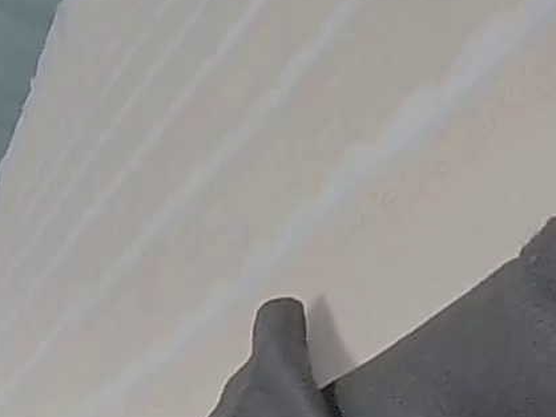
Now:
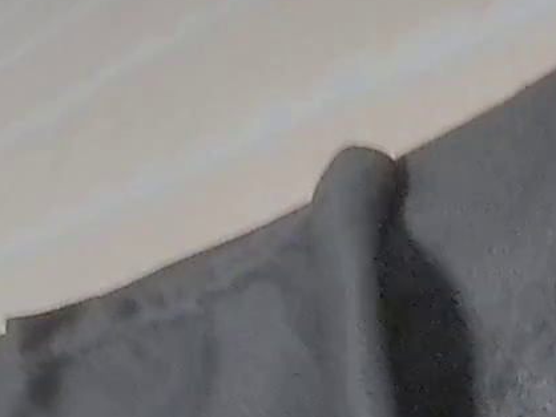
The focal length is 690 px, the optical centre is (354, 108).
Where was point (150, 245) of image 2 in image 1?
[230, 356]
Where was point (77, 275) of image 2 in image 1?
[179, 397]
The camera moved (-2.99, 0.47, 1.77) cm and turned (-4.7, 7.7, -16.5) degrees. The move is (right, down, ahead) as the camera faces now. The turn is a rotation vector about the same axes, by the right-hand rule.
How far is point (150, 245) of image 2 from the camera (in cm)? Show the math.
Match in image 1: (230, 356)
Lens distortion: too large to triangulate
Depth by eye ≈ 20.8 cm
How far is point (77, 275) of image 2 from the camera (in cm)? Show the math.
Match in image 1: (179, 397)
Lens distortion: too large to triangulate
Depth by eye ≈ 22.4 cm
